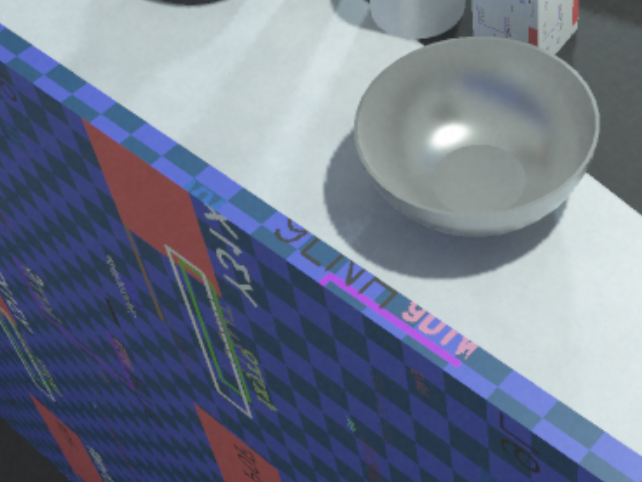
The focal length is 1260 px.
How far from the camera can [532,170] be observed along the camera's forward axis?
993 millimetres

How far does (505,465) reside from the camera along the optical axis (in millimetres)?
599

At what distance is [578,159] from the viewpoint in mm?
955

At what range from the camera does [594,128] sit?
93.2 cm

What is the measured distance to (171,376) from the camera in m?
0.942

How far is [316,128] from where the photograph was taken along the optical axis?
1059mm

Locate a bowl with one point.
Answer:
[477, 135]
